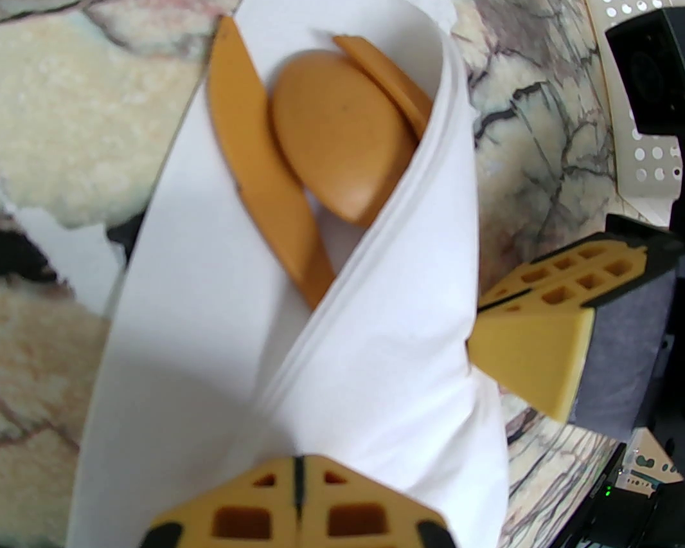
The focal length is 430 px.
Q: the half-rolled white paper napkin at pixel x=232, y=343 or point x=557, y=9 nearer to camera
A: The half-rolled white paper napkin at pixel x=232, y=343 is closest.
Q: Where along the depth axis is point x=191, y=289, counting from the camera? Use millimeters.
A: About 78mm from the camera.
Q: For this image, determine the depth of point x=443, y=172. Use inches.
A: 3.4in, roughly.
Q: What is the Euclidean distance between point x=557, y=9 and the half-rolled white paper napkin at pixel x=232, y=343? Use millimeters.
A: 261mm
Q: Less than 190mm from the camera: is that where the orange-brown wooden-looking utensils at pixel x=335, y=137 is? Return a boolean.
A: true
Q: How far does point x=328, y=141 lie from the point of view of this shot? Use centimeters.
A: Estimated at 7.8cm.
